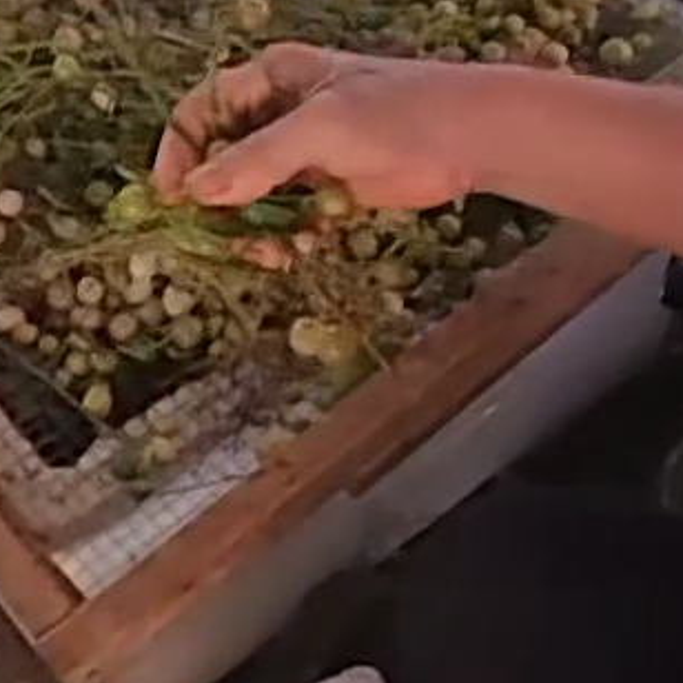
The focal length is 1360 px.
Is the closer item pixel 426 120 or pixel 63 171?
pixel 426 120

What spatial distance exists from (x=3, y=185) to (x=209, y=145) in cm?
23.4

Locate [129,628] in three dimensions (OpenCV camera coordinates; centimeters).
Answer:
(-8.9, 12.0, 56.9)

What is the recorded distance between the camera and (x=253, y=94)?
0.502 m

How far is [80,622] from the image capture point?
56.3 cm

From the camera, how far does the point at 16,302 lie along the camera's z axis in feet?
2.250

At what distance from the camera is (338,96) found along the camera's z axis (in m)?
0.473

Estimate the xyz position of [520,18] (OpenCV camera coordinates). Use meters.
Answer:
(0.100, -0.182, 0.773)

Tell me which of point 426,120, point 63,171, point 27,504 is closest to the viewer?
point 426,120

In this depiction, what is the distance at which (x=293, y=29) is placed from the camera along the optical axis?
779 millimetres

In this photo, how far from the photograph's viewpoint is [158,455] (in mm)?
647

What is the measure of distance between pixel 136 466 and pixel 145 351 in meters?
0.064

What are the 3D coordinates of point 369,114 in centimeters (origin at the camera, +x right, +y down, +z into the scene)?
(1.0, -7.9, 47.5)

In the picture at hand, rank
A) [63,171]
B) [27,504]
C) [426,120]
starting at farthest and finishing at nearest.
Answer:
[63,171], [27,504], [426,120]

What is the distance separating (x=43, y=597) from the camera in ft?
1.885

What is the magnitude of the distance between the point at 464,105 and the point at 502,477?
19.89 inches

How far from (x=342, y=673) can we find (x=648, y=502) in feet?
0.928

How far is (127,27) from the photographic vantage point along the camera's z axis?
0.787 metres

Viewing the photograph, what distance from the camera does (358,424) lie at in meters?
0.627

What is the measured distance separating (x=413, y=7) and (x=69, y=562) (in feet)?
1.253

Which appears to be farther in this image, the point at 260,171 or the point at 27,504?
the point at 27,504

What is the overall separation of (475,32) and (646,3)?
0.112 metres

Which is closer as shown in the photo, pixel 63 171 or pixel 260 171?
pixel 260 171
